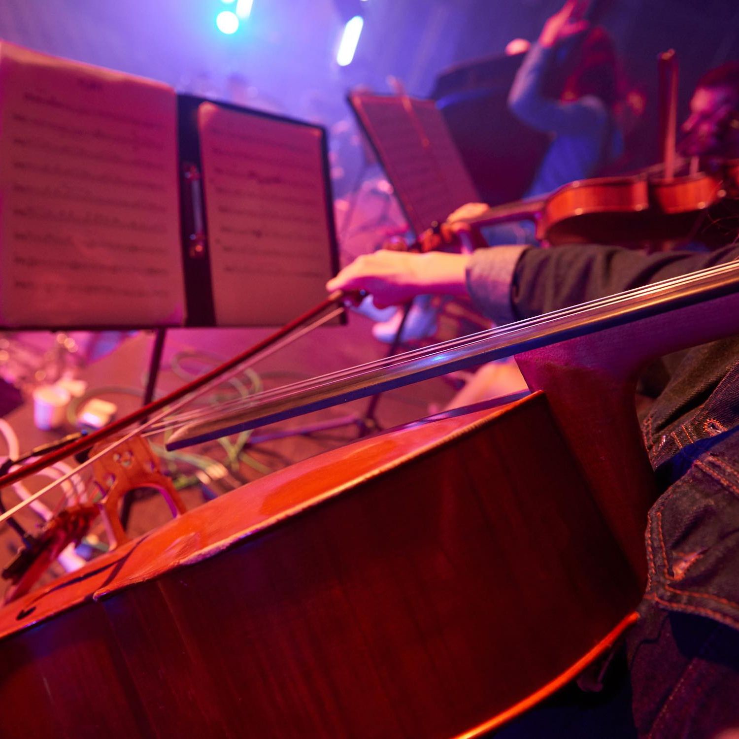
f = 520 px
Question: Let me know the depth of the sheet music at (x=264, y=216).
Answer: ~74.7 cm

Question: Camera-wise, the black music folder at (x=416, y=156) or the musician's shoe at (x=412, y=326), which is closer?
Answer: The black music folder

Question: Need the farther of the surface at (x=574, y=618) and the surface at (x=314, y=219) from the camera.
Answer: The surface at (x=314, y=219)

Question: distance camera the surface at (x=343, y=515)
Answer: ~34.6 cm

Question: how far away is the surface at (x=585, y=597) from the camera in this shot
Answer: ~36.4 cm

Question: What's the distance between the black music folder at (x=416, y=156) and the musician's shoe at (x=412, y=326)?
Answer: ~47.6 cm

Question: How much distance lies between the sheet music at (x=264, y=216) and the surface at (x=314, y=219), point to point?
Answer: ~8.1 cm

